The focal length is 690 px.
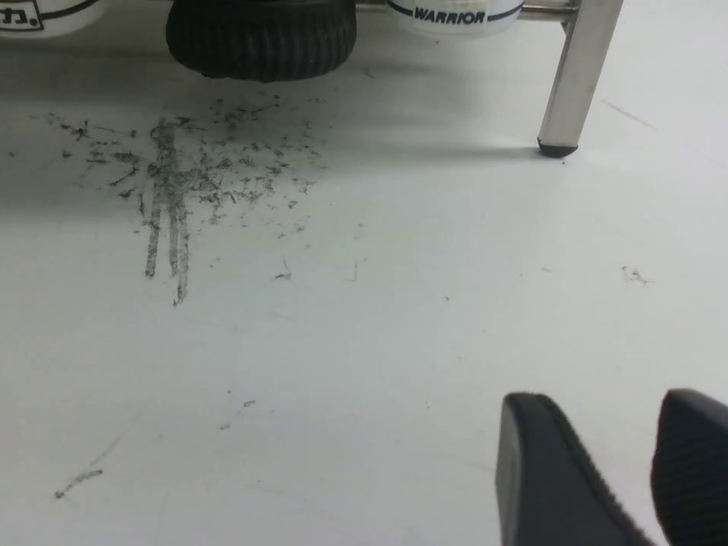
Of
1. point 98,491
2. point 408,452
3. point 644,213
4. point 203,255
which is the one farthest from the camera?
point 644,213

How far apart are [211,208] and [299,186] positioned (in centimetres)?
4.9

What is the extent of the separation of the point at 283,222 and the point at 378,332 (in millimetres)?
85

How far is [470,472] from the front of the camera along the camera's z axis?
0.248m

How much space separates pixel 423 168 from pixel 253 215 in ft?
0.333

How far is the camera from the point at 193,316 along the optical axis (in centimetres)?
29.3

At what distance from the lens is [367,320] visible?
11.76 inches

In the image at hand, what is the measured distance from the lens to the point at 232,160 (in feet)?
1.246

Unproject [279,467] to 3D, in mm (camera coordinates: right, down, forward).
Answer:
(-30, 69, 243)

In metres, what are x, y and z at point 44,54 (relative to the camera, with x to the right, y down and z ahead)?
(-0.213, -0.145, 0.454)

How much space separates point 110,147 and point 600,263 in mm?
267

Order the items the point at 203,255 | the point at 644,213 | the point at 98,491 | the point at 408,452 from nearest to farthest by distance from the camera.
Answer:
the point at 98,491, the point at 408,452, the point at 203,255, the point at 644,213

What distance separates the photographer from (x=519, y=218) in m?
0.358

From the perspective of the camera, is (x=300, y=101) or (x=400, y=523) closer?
(x=400, y=523)

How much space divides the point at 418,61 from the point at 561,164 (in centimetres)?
14.0

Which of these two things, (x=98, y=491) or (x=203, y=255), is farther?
(x=203, y=255)

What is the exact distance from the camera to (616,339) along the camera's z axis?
301 mm

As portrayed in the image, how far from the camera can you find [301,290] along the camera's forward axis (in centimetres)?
30.9

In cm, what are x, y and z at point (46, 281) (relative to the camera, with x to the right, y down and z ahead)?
(-14.2, 0.4, 30.2)

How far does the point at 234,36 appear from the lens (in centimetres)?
28.8

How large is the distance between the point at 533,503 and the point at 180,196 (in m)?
0.303

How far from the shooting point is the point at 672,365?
29.2cm
